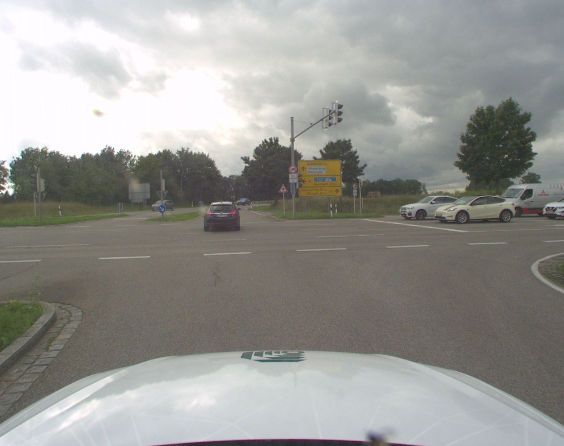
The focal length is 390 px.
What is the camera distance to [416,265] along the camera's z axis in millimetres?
9383

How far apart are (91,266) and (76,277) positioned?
1.42 m

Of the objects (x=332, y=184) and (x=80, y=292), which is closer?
(x=80, y=292)

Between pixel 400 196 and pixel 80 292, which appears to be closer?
pixel 80 292

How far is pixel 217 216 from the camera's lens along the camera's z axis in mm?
18499

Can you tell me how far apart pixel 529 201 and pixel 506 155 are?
57.7ft

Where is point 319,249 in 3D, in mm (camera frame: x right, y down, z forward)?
(1107, 797, 11918)

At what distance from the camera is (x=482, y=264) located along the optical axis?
9518 millimetres

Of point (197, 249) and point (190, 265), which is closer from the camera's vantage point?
point (190, 265)

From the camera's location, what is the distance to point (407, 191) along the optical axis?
45.6 meters

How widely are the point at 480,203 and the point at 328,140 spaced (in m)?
28.2

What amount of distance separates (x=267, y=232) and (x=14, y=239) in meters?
13.0

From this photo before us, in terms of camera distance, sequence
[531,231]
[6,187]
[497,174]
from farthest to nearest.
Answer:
[497,174] → [531,231] → [6,187]

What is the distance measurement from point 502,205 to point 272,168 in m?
39.1

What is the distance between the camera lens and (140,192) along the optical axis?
2218 inches

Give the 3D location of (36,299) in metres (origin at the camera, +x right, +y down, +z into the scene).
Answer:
(-3.56, 1.08, 5.54)

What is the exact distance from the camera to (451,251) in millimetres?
11611

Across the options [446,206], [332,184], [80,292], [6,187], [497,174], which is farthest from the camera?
[497,174]

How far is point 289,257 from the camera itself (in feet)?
35.0

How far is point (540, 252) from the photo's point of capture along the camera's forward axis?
11269mm

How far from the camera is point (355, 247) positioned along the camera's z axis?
12461 mm

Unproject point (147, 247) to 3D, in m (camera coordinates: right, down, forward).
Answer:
(-4.64, 0.81, 13.14)

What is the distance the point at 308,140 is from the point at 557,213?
1668cm
